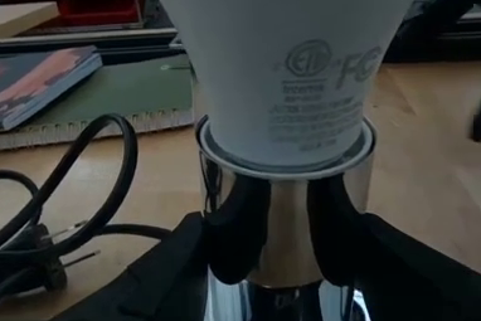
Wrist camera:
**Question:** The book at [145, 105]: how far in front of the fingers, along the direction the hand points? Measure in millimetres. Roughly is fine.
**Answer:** 181

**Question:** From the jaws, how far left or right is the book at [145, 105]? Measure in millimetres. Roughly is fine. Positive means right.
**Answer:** -79

